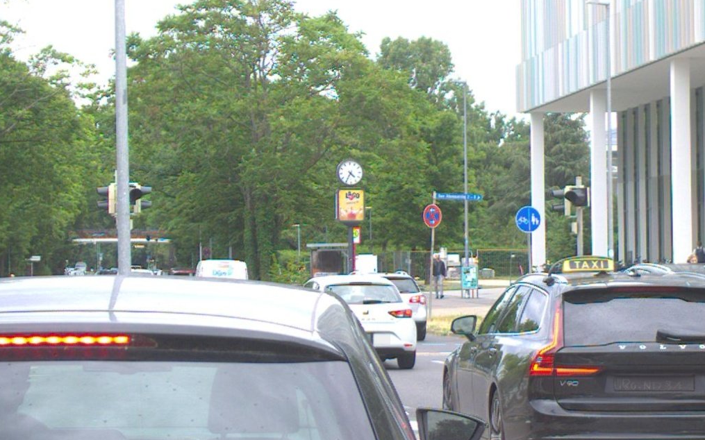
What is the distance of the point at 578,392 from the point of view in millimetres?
14569

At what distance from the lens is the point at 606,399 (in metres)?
14.5

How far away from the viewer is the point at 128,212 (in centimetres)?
4612

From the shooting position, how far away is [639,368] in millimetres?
14514

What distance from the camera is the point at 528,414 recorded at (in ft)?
50.6

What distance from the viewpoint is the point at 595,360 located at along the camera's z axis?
14.5 metres

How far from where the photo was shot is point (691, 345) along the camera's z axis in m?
14.5

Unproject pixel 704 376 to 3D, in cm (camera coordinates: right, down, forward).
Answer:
(213, 94, 1439)

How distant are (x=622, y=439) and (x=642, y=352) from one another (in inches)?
21.4

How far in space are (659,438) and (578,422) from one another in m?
0.53

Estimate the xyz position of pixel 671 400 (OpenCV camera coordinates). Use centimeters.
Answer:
(193, 109, 1444)

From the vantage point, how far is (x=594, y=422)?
1452cm

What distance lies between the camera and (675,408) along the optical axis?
47.4 feet

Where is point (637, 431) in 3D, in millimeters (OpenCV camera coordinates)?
(1726, 1271, 14389)

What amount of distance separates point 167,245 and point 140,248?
47cm
